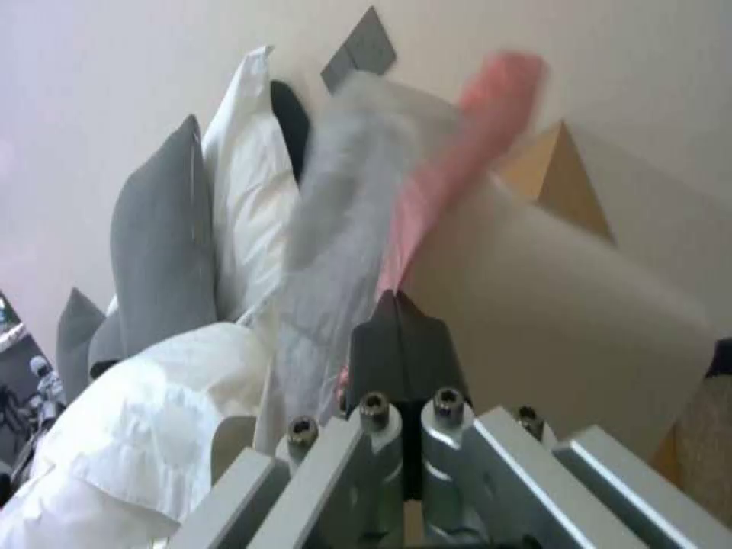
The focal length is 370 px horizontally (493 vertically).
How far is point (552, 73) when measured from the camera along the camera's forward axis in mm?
626

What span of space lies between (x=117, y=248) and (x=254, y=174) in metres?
0.31

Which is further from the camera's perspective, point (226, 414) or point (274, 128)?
point (274, 128)

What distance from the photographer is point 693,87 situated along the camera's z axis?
54.2 centimetres

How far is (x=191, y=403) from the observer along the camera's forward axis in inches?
16.81

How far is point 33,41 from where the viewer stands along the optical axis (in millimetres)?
1153

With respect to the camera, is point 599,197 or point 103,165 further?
point 103,165

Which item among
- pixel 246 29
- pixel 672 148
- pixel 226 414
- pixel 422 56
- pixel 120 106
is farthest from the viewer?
pixel 120 106

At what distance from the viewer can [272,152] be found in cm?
84.8

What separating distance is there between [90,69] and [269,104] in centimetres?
67.7

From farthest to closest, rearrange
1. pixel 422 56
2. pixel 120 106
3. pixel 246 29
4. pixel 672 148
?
pixel 120 106
pixel 246 29
pixel 422 56
pixel 672 148

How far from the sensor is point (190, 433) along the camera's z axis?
425mm

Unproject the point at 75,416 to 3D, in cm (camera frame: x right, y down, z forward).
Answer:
(-38.6, 13.7, 49.0)

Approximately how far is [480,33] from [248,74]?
49.8 cm

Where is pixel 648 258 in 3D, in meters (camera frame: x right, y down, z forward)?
(0.504, -0.028, 0.659)

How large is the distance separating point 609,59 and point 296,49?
2.067 feet

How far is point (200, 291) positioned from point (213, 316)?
4.7cm

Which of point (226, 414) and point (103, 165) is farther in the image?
point (103, 165)

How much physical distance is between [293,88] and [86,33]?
0.68 meters

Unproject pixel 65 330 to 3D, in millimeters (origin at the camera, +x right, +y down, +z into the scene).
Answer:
(-1040, 134, 1276)

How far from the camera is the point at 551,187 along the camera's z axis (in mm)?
499

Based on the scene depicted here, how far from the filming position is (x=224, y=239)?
83.4 centimetres

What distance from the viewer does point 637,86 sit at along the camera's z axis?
1.882ft
